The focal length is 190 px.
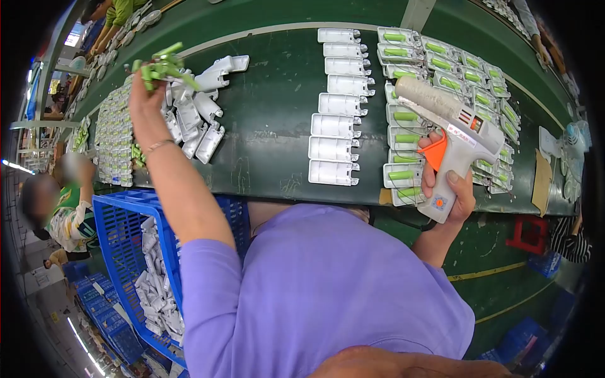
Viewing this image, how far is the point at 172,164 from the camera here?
227mm

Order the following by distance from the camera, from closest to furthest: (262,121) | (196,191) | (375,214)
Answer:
1. (196,191)
2. (262,121)
3. (375,214)

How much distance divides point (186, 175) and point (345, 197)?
0.28 meters

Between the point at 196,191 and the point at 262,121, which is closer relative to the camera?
the point at 196,191

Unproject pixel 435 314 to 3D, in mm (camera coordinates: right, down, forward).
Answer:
(155, 137, 152)

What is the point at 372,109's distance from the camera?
0.33 m

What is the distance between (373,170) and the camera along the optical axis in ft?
1.17

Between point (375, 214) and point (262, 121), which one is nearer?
point (262, 121)

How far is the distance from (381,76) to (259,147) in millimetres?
296

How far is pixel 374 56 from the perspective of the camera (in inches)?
12.14

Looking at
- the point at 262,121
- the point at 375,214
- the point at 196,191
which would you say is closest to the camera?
the point at 196,191

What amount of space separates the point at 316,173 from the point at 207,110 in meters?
0.29

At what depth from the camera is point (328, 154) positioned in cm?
35.9

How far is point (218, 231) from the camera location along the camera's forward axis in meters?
0.25

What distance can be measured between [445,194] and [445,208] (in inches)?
0.80

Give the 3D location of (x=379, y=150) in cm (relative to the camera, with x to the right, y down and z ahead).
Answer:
(15.2, -8.8, 35.0)

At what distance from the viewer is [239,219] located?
65.6 centimetres

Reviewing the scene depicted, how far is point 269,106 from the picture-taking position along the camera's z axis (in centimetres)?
37.2

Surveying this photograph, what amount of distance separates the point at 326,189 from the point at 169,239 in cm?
31.0

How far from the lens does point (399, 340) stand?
0.13 m

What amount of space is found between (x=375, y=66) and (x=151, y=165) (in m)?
0.45

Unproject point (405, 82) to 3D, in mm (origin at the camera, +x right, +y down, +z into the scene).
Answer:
(138, -150, 197)
